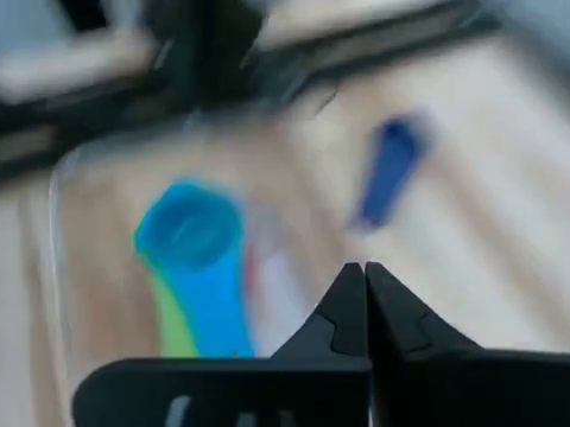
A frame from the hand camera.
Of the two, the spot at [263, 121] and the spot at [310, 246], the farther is the spot at [263, 121].
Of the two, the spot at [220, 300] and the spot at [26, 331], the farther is the spot at [26, 331].
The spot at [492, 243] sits 0.320 metres from the camera.
